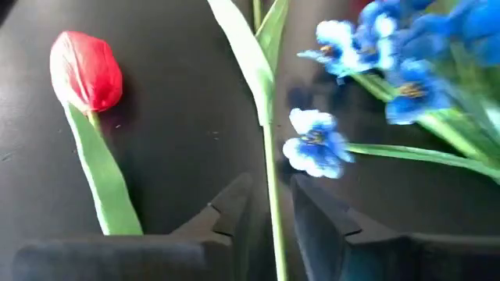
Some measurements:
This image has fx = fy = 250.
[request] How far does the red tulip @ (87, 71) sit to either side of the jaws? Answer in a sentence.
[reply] Measured left/right from the fingertips, the red tulip @ (87, 71) sits 9.4 centimetres to the left.
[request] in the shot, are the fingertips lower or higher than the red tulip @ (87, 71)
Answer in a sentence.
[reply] In the shot, the fingertips appear lower than the red tulip @ (87, 71).
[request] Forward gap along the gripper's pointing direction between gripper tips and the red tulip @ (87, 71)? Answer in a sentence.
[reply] The remaining forward travel before the fingers are even with the red tulip @ (87, 71) is 3.6 centimetres.
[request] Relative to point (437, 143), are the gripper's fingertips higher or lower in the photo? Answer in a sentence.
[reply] In the photo, the gripper's fingertips appear lower than point (437, 143).
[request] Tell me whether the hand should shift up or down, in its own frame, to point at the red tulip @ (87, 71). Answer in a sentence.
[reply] To aim directly at the red tulip @ (87, 71), the end effector must shift, in its own frame, up.
